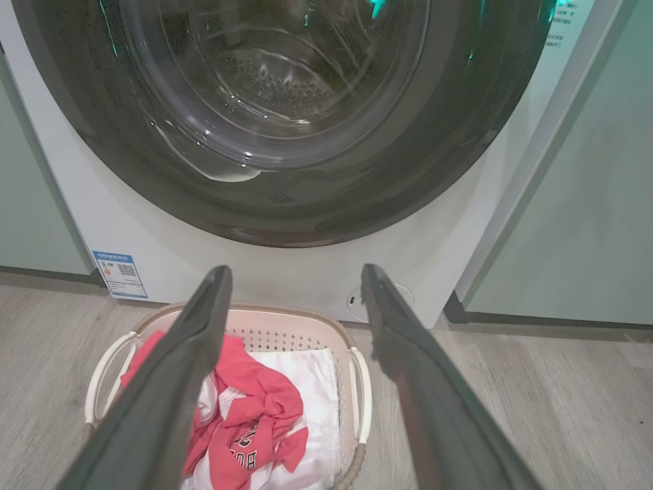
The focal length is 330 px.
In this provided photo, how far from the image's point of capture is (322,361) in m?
0.49

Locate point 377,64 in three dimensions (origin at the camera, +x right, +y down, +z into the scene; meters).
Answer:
(0.053, -0.187, 0.345)

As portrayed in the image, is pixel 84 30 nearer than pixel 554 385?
Yes

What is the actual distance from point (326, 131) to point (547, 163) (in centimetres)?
27.1

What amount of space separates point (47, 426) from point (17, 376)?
12.2cm

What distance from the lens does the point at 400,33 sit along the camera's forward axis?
319 millimetres

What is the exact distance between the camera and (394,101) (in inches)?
13.81

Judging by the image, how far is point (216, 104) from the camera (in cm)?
39.2

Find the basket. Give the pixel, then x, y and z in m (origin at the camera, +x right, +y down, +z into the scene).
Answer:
(281, 320), at (-0.065, 0.108, 0.487)

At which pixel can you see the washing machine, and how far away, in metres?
(180, 251), 0.520 metres

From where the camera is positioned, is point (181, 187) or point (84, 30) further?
point (181, 187)

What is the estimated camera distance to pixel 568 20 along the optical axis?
307 mm

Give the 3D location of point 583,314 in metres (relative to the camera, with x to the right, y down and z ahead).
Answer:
(0.450, 0.122, 0.605)

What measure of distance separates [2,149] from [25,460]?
16.81 inches

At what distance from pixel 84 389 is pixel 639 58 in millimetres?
835

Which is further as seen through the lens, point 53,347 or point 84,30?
point 53,347

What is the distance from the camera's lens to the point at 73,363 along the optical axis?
541mm

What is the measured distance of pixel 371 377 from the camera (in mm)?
578

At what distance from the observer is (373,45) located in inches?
13.19
